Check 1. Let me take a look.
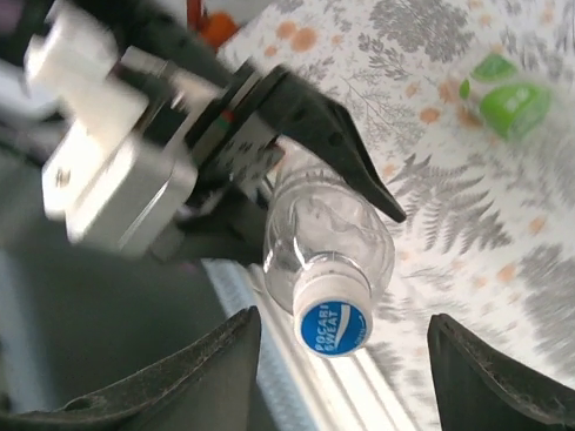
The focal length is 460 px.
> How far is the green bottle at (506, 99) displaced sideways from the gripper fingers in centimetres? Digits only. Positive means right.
15.6
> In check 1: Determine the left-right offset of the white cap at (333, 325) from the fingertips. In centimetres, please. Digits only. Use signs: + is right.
-0.4
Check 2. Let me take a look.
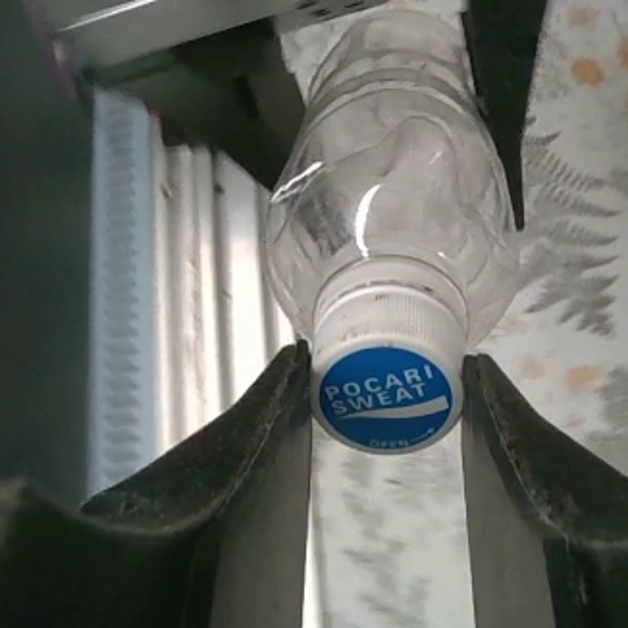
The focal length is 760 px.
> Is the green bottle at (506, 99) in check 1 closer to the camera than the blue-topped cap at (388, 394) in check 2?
no
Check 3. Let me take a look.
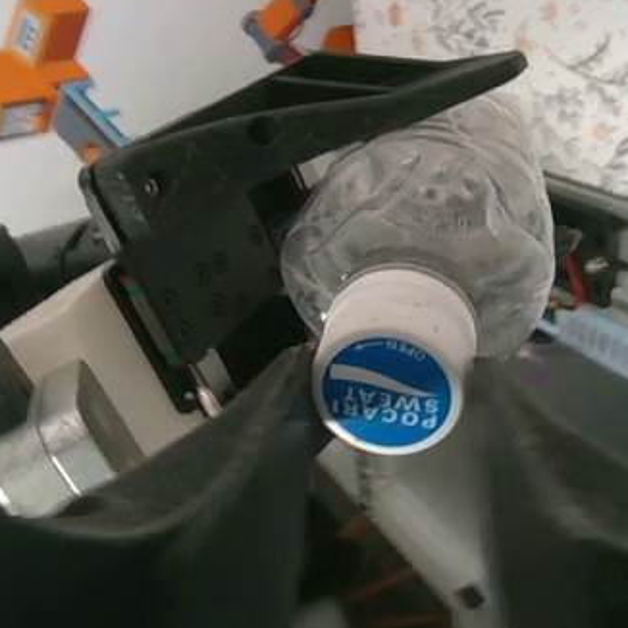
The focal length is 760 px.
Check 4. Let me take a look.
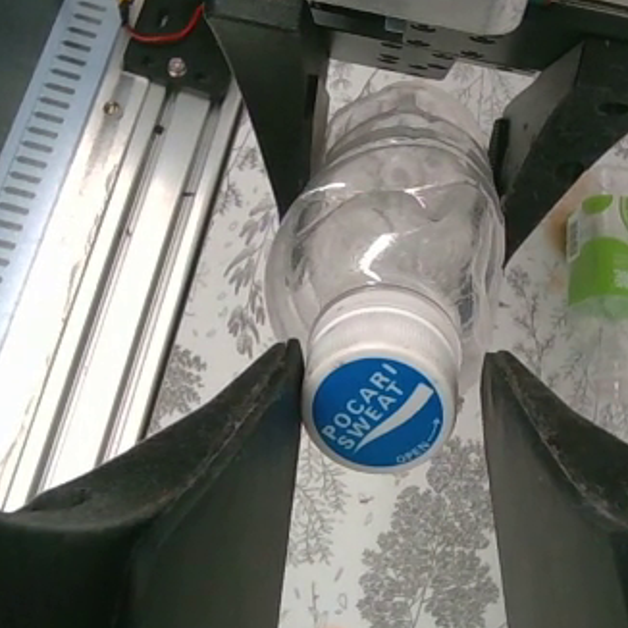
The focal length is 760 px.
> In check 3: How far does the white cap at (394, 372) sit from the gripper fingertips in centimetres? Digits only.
1.4
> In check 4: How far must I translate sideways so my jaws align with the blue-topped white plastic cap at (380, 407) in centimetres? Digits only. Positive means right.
-0.2
